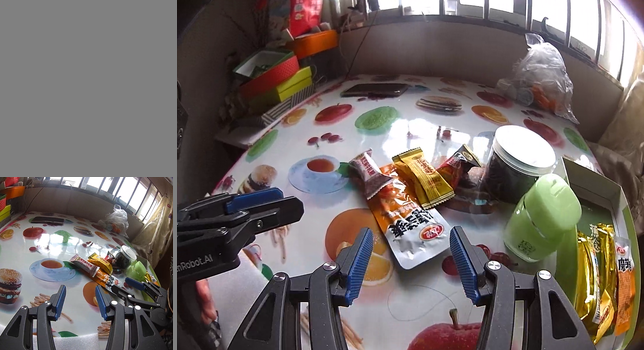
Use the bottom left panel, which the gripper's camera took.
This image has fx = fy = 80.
What distance is the pouch seen at (103, 277) from the camera at?
A) 342 mm
B) 206 mm
B
Find the distance between the spot at pixel (89, 213) and the camera.
A) 890 mm
B) 318 mm
C) 1491 mm
D) 532 mm
D
Depth reading at the spot at pixel (39, 286)?
A) 66 mm
B) 140 mm
B
What distance separates the spot at pixel (106, 200) from the camera?
A) 109 mm
B) 477 mm
C) 228 mm
B
